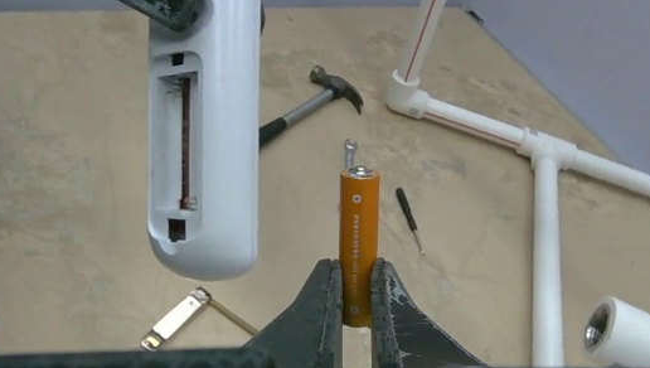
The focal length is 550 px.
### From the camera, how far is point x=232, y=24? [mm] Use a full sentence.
In camera coordinates, point x=232, y=24 has a depth of 175mm.

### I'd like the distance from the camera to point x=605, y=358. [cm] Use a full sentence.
In this image, the depth of point x=605, y=358 is roughly 28cm.

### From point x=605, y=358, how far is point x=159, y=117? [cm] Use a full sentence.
In the real scene, point x=605, y=358 and point x=159, y=117 are separated by 25cm, point to point.

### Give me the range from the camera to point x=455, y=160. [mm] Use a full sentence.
Along the camera's viewing axis, point x=455, y=160 is 623mm out.

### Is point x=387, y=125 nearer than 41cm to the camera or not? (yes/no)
No

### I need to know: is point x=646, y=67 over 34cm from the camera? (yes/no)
Yes

